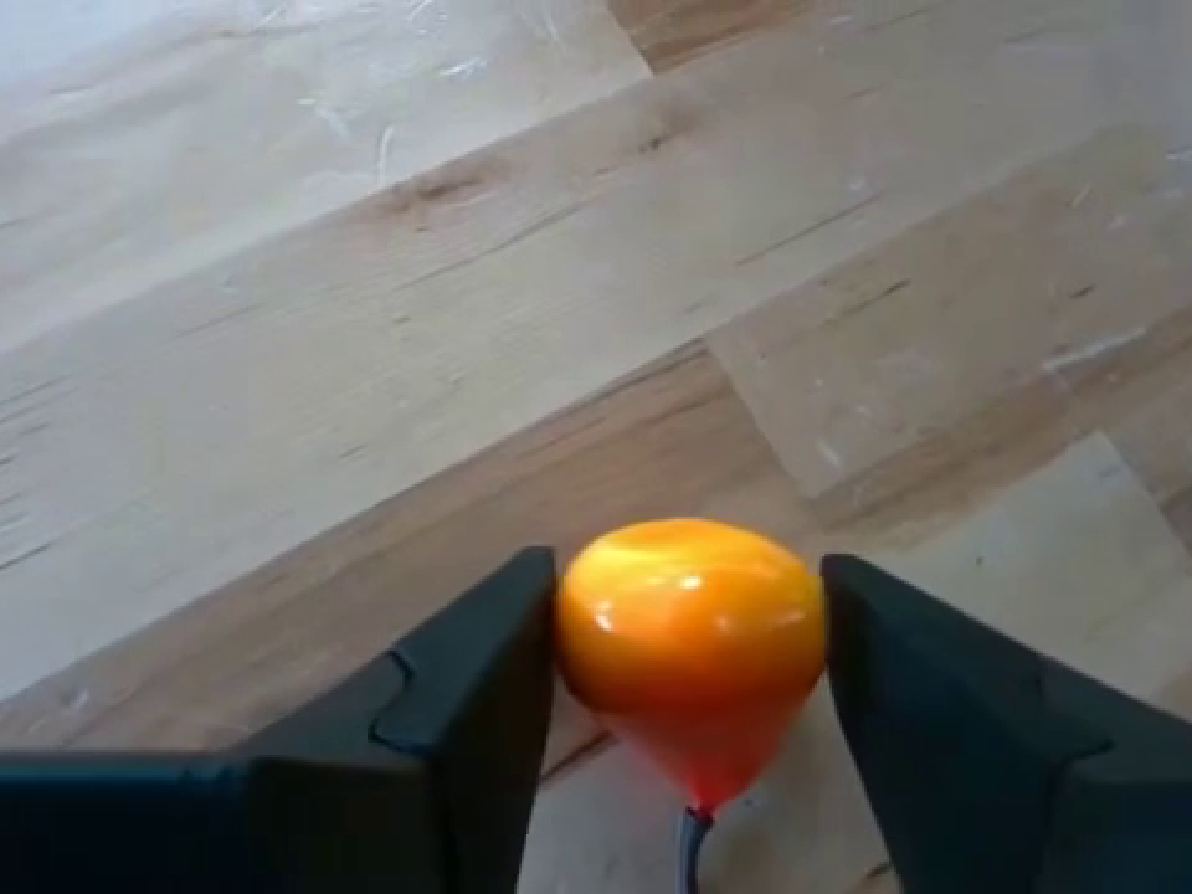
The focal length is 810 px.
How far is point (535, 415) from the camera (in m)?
0.115
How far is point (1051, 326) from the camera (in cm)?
13.0
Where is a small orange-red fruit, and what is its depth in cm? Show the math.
Position in the image: (691, 644)
Endpoints: (593, 542), (783, 732)
Size in pixels = sqrt((783 - 593)**2 + (732 - 542)**2) = 269 px
Physical size ~ 3.1 cm
Depth = focal length * physical size / size in pixels = 810 * 3.1 / 269 = 9.3 cm
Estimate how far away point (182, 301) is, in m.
0.112
